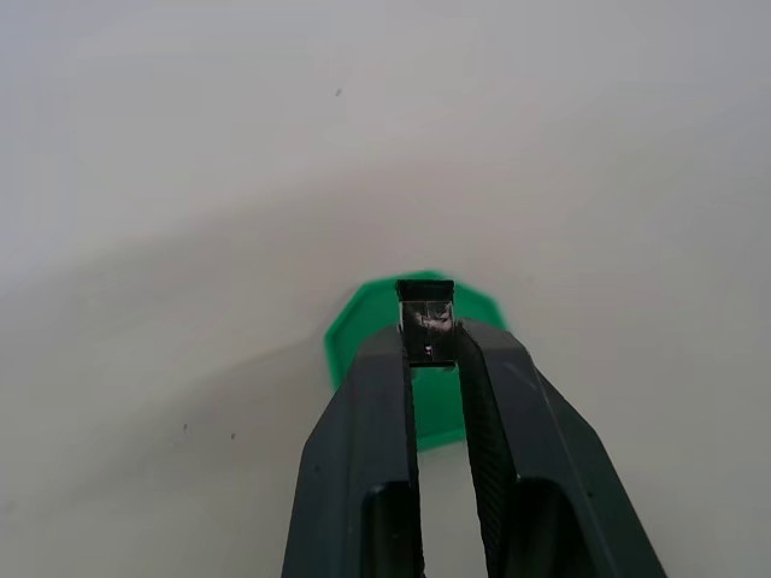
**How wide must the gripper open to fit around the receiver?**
The width across the receiver works out to 0.5 inches.

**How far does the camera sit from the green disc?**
In camera coordinates, the green disc has a depth of 4.7 inches.

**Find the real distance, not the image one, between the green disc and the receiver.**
The 3D distance between the green disc and the receiver comes to 1.1 inches.

